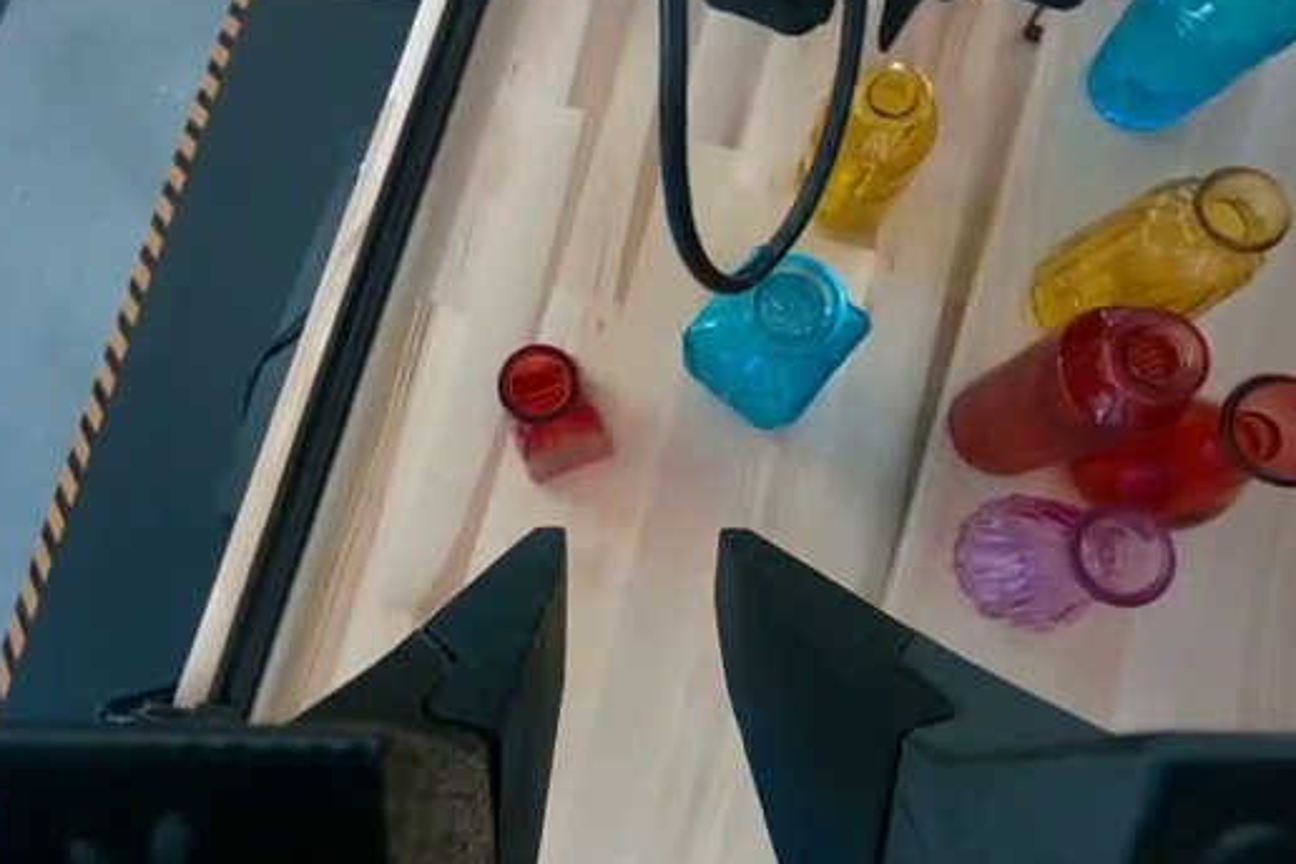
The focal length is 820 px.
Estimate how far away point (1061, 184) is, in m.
0.433
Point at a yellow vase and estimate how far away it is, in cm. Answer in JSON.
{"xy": [1166, 254], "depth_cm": 33.3}
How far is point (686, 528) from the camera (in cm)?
45.6
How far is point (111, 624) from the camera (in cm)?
131.6
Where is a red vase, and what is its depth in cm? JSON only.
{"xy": [563, 440], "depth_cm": 40.4}
